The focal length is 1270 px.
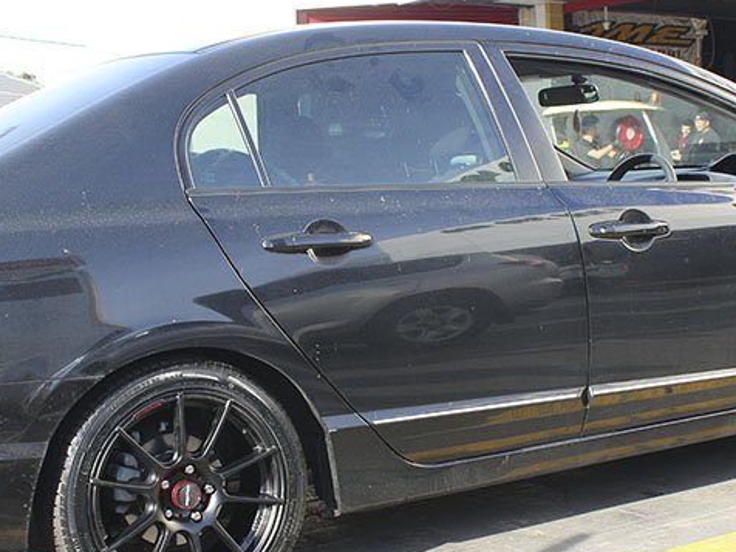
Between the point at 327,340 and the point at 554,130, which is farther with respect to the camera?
the point at 554,130

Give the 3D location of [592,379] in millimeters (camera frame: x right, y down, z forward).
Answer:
(712, 328, 4014)

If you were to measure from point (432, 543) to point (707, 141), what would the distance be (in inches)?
71.9

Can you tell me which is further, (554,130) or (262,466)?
(554,130)

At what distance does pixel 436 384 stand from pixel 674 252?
100 centimetres

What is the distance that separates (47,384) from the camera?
10.4 ft

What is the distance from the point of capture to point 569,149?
4614 mm

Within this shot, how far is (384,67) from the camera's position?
12.9 feet

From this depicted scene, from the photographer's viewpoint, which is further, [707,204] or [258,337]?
[707,204]

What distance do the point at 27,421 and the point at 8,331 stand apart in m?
0.23

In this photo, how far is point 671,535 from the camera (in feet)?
13.4

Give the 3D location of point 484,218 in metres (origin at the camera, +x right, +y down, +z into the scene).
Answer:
(0.35, -0.17, 3.85)

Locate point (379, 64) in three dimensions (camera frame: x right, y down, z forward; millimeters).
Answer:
(36, -648, 3921)

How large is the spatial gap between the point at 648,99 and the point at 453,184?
3.64 ft

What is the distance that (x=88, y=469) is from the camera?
10.6 feet

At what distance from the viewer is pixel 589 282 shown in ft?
13.0

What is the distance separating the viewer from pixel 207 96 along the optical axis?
11.9 feet

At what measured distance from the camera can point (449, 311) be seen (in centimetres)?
372

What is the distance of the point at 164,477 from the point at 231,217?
0.72m

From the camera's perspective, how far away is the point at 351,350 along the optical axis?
3575 mm

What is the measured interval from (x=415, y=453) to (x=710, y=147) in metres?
1.82
